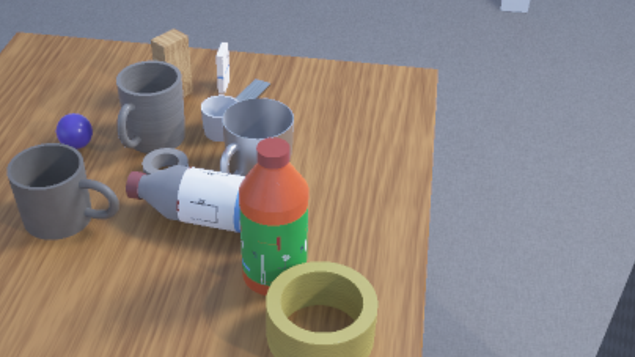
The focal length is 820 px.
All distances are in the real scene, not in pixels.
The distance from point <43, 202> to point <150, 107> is 17.7 cm.
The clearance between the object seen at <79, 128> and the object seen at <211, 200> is 11.0 cm.
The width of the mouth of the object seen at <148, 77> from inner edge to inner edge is 6.7 cm.
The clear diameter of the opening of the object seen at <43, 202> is 7.1 cm.
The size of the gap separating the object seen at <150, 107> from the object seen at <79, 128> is 3.8 cm.
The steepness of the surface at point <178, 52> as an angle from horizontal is 90 deg.
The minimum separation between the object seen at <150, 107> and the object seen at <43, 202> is 6.9 cm.
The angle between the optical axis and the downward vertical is 51 deg.
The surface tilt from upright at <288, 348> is 0 deg.
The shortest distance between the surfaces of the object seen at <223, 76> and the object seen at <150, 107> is 8.2 cm.
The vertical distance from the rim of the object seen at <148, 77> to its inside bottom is 8.3 cm.
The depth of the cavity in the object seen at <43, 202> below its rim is 6.9 cm.
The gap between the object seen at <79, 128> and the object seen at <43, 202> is 7.1 cm.
